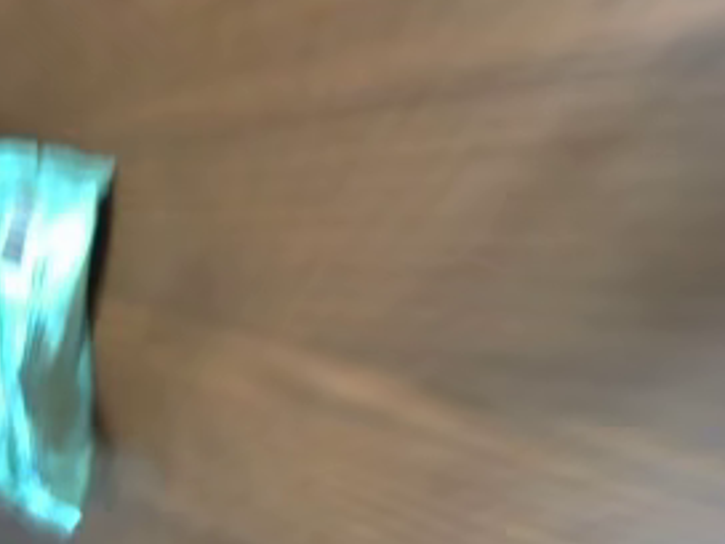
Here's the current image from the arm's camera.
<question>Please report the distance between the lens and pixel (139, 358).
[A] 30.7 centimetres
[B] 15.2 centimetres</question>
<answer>A</answer>
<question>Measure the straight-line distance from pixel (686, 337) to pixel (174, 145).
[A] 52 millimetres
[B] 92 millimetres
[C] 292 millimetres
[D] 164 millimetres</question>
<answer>D</answer>
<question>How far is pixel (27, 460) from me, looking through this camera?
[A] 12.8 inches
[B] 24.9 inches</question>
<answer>A</answer>
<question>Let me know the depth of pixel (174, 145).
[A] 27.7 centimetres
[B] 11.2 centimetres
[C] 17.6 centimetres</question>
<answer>A</answer>
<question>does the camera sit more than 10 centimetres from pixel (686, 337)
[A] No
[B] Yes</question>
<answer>B</answer>
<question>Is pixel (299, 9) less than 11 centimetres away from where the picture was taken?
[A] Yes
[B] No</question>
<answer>B</answer>
